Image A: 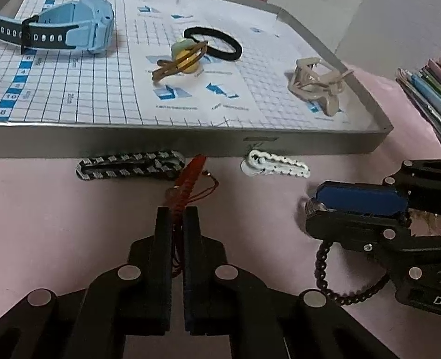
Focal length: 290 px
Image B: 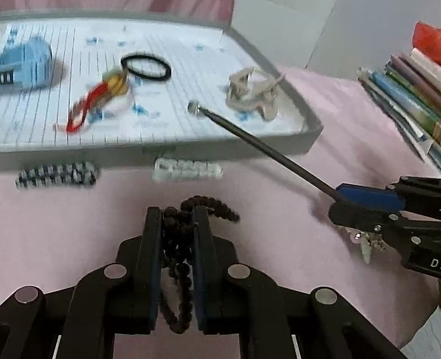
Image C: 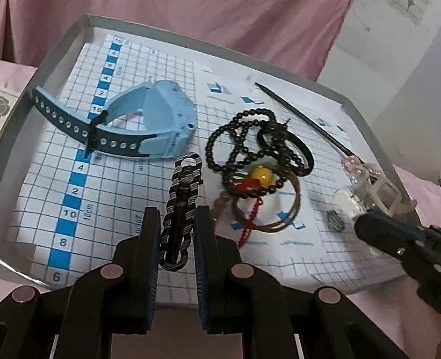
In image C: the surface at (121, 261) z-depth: 3.4 inches
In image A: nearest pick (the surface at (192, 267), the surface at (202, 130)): the surface at (192, 267)
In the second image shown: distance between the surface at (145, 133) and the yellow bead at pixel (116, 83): 2.4 inches
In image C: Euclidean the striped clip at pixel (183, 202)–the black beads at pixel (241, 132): 5.1 inches
